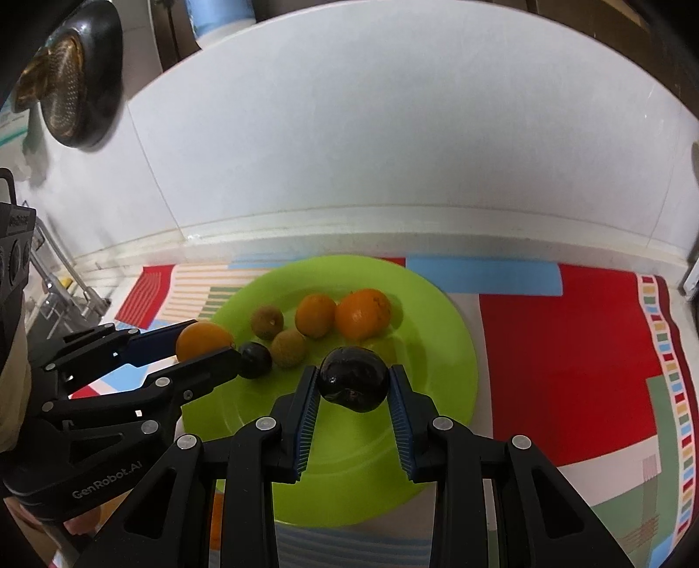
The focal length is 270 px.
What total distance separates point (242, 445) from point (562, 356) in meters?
0.223

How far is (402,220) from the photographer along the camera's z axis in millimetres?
232

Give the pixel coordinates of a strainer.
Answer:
(66, 83)

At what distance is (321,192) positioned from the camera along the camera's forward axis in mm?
231

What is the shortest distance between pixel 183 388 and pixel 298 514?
93 mm

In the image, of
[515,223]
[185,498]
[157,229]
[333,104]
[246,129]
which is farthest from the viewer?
[157,229]

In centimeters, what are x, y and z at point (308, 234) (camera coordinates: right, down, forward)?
(-4.3, -6.4, 25.1)

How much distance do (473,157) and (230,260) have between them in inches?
10.66

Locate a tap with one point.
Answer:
[82, 286]

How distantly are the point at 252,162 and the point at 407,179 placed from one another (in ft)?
0.465

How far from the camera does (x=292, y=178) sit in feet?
0.731

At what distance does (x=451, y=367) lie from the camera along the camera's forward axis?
0.541ft

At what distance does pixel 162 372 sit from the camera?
0.097 m

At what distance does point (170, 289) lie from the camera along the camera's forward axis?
0.953 feet

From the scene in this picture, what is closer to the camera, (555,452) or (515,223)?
(555,452)

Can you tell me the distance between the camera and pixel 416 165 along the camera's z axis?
0.197 meters

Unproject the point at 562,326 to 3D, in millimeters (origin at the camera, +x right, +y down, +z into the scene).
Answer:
(181, 22, 180)

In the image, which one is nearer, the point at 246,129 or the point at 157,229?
the point at 246,129

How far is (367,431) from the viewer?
156 millimetres
